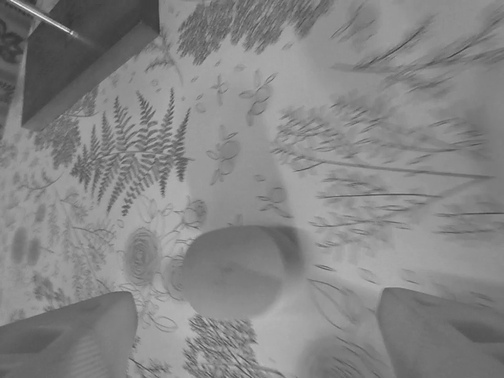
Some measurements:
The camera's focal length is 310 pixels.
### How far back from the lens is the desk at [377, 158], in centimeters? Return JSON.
{"answer_cm": 13.2}

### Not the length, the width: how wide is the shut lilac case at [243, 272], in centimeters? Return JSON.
{"answer_cm": 3.9}

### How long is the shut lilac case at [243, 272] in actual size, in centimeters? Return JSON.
{"answer_cm": 5.9}

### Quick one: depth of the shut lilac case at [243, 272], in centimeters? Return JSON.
{"answer_cm": 13.0}

